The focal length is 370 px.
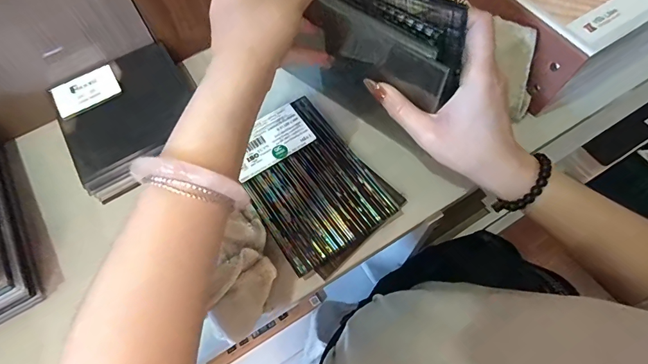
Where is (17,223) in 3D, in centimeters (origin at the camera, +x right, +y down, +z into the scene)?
(-27.2, 3.7, 32.4)

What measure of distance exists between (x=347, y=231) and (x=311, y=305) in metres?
0.425

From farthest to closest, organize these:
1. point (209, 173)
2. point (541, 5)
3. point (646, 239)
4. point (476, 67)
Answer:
point (541, 5) > point (646, 239) > point (476, 67) > point (209, 173)

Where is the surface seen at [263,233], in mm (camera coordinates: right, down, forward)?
(-50, 42, 304)

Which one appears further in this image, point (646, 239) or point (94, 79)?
point (94, 79)

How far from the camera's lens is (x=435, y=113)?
28.7cm

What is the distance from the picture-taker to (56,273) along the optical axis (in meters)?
0.316

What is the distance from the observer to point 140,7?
35.4 cm

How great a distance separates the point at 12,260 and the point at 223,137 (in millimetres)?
229

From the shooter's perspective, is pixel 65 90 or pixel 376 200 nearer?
pixel 376 200

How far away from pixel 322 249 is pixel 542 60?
255mm

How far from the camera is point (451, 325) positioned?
0.894ft

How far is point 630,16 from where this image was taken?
31.9cm

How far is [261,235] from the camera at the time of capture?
0.991ft

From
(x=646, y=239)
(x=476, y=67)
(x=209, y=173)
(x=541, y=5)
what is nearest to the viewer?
(x=209, y=173)

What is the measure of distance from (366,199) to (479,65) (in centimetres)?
13.2

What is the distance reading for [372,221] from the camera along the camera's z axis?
31.2 cm

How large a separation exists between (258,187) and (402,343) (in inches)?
6.85

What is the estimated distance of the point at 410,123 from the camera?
0.289 metres

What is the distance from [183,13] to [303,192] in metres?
0.223

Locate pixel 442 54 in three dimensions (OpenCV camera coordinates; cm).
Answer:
(9.1, -9.8, 29.1)

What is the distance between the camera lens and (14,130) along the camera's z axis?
1.193 feet

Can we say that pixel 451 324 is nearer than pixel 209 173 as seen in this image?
No
